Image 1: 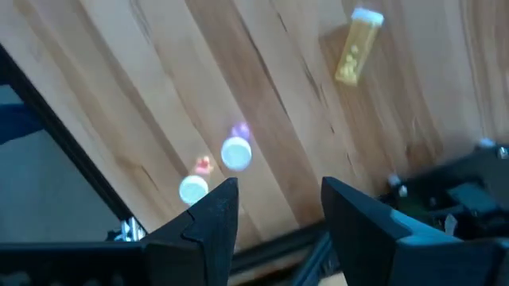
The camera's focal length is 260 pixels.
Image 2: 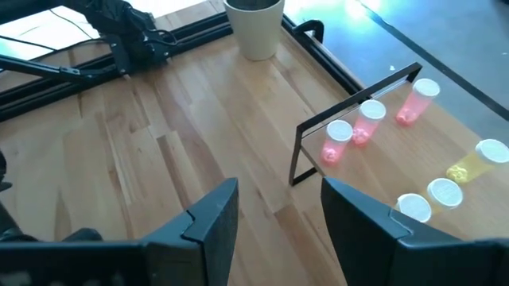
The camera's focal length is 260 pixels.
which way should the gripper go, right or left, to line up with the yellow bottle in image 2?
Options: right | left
right
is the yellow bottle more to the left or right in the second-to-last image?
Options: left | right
right
